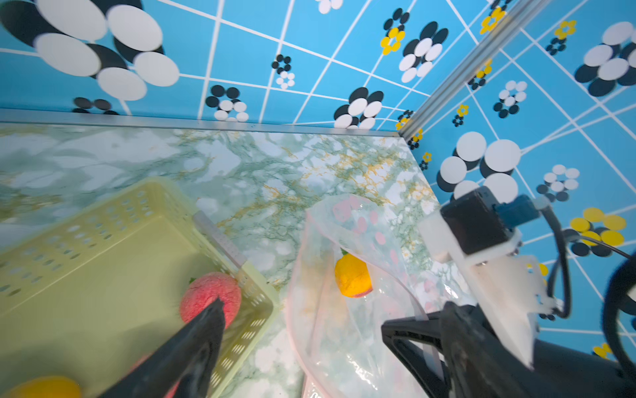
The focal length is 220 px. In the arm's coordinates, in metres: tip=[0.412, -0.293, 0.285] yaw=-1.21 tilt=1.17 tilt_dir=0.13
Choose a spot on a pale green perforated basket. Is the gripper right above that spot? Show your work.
Pale green perforated basket: at (96, 279)
Spot straight below the gripper: (239, 345)
Error right in the picture ≈ -0.162 m
Error up in the picture ≈ 0.059 m
Picture right, in the arm's axes = (cos(yaw), sin(yaw)) = (cos(-1.21), sin(-1.21)) = (0.353, -0.936)
Picture up, in the arm's axes = (-sin(yaw), cos(yaw)) = (0.936, 0.353)
Move = error right × picture right + error up × picture up = -0.162 × (0.353, -0.936) + 0.059 × (0.936, 0.353) = (-0.002, 0.172) m
Target = tip + move = (0.412, -0.293) + (-0.002, 0.172) = (0.410, -0.121) m
Length of the move = √((-0.002)² + 0.172²) = 0.172 m
Lined up (within 0.02 m)? 0.172 ≥ 0.02, so no
